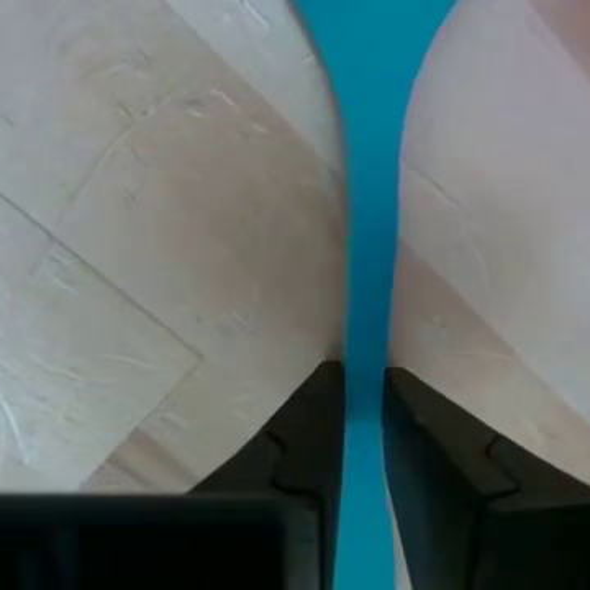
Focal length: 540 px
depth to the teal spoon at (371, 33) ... 0.090 m
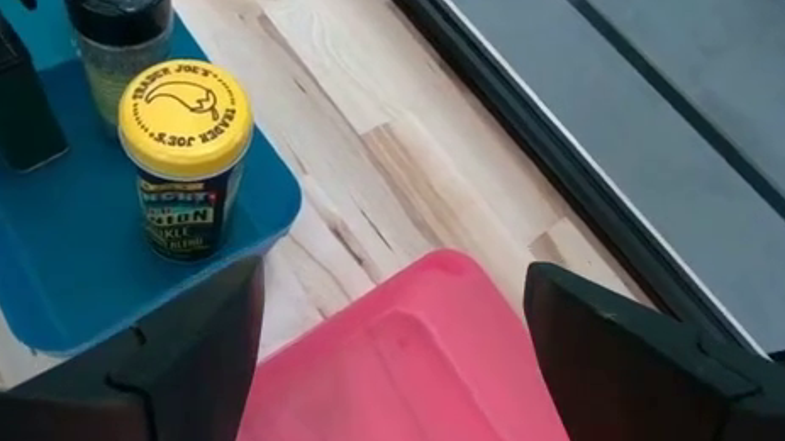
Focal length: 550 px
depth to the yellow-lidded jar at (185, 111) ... 0.207 m
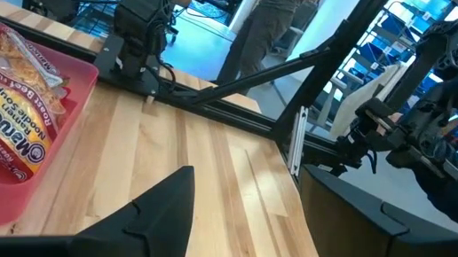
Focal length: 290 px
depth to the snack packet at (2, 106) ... 0.278 m
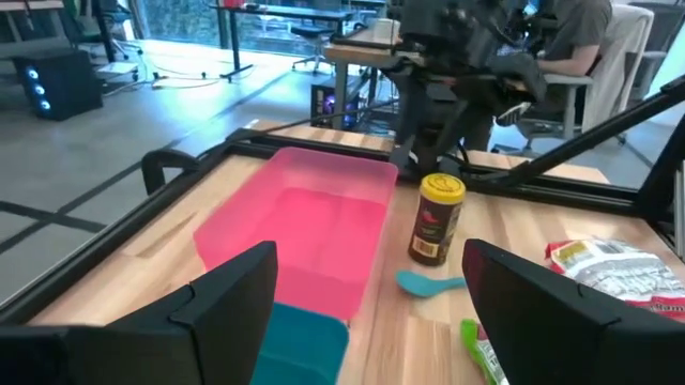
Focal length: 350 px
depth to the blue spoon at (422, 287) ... 0.396 m
